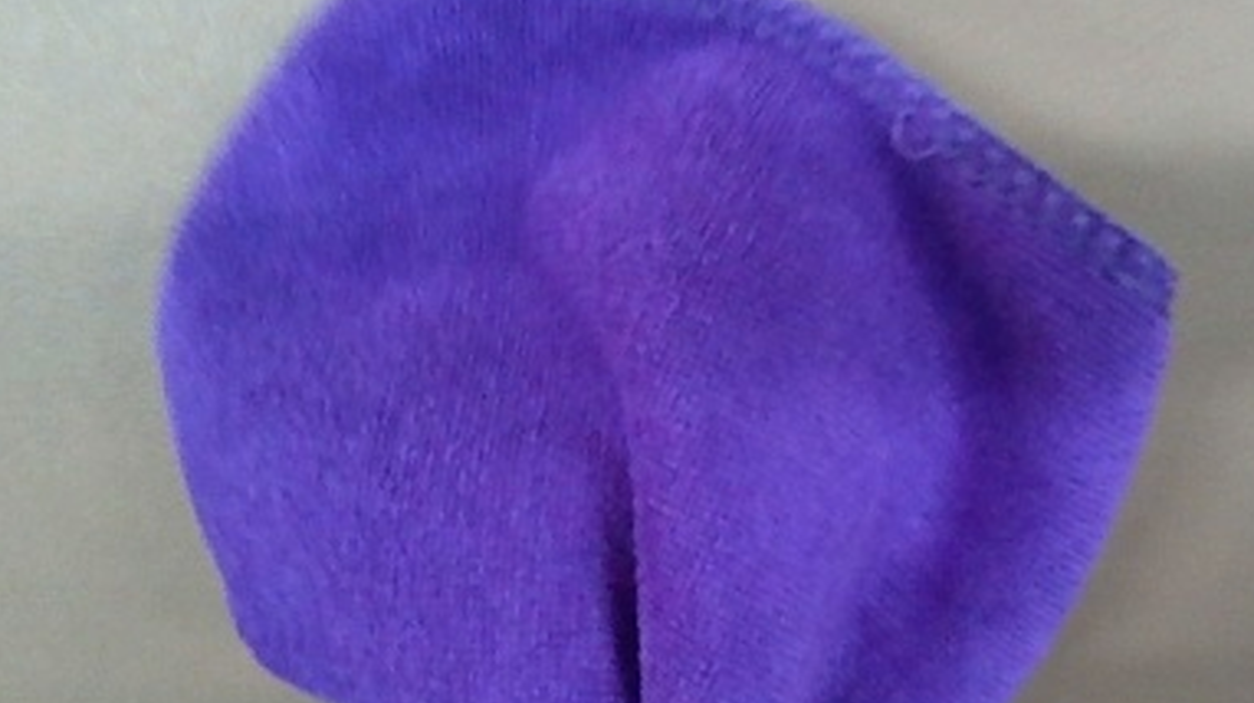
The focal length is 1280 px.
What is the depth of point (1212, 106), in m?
0.181
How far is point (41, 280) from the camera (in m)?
0.193
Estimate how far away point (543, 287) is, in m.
0.154
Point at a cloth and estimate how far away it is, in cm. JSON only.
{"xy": [658, 402], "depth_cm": 14.3}
